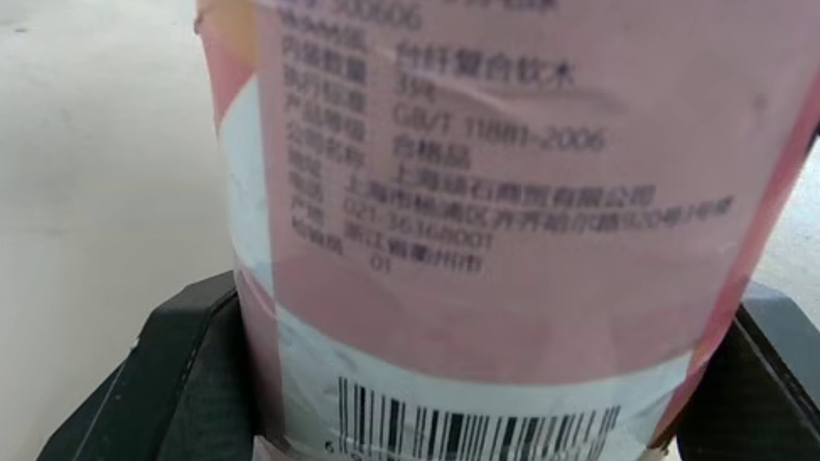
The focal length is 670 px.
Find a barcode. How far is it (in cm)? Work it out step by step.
Pixel: (431, 443)
Opposite edges: (340, 426), (600, 452)
Apparent span = √((600 - 340)² + (452 - 426)²) = 261 px
Real span ≈ 2.6 cm
Distance = focal length · real span / apparent span = 670 · 2.6 / 261 = 6.7 cm
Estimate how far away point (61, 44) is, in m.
0.225
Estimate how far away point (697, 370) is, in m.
0.069
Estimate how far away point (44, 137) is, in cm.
17.7
